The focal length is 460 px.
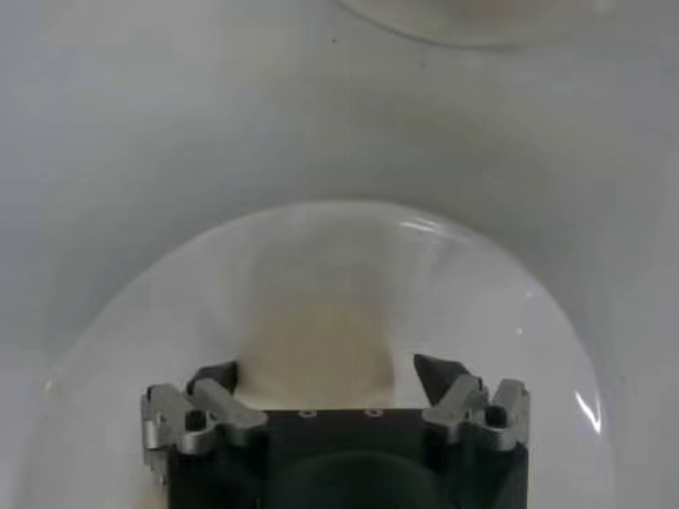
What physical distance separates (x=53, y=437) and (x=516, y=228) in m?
0.267

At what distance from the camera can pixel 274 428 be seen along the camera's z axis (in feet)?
0.503

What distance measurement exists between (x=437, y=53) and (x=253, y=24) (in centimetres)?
10.2

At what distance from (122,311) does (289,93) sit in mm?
138

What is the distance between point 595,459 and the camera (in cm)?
27.4

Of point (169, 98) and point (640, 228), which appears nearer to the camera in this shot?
point (169, 98)

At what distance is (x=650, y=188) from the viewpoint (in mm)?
293

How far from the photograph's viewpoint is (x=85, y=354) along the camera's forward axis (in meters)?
0.202

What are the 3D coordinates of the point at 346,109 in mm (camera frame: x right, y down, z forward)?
(3, -77, 247)

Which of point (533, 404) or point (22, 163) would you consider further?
point (533, 404)

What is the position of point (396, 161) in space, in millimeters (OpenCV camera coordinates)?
(31, -51, 254)

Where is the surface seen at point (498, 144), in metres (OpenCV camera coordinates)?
(0.090, -0.063, 0.268)

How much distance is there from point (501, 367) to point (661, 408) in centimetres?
12.7

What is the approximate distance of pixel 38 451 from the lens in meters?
0.199

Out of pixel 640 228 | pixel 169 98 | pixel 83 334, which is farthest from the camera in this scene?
pixel 640 228

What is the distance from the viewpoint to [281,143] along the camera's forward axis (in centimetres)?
23.9

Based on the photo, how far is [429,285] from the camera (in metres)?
0.249

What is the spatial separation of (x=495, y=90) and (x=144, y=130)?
194mm

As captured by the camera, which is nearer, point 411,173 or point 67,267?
point 67,267

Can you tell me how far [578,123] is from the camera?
0.919 ft

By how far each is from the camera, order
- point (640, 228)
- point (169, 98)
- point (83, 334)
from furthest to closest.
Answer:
point (640, 228) > point (169, 98) > point (83, 334)

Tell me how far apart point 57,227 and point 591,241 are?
29.9 cm

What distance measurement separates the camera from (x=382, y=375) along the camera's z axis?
0.817 feet
